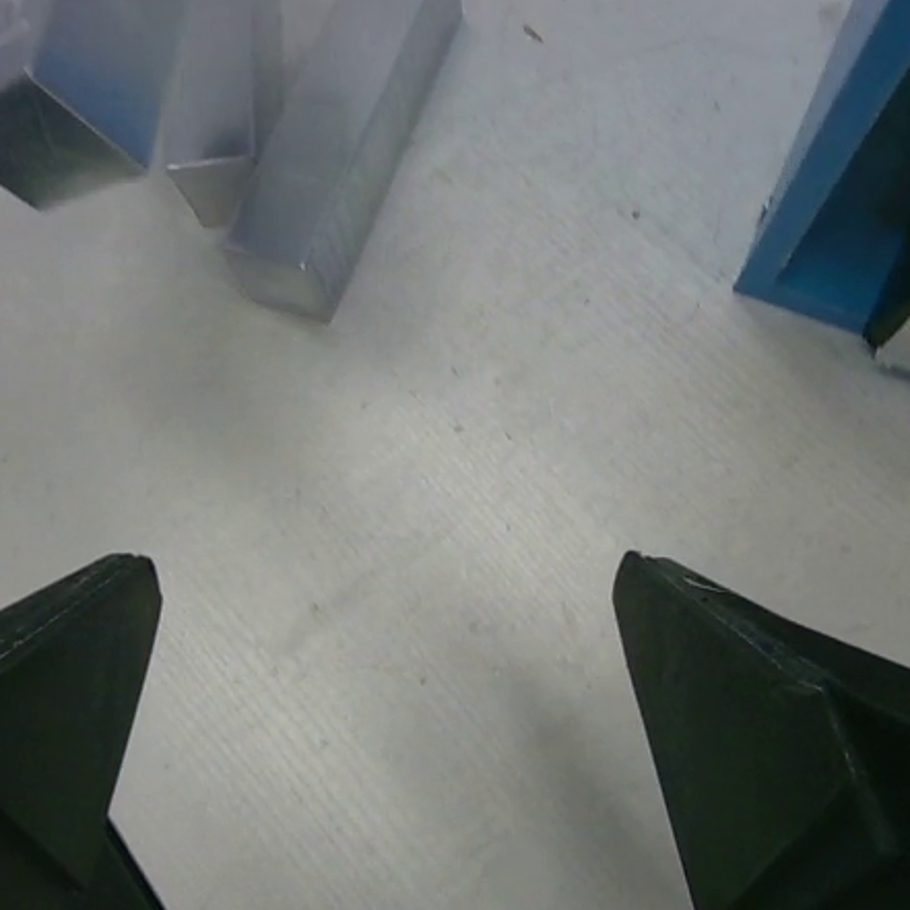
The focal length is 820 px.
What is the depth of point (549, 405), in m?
0.32
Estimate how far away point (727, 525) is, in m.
0.29
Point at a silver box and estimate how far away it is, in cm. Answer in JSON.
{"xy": [316, 190], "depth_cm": 31.1}
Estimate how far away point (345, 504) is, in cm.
31.9
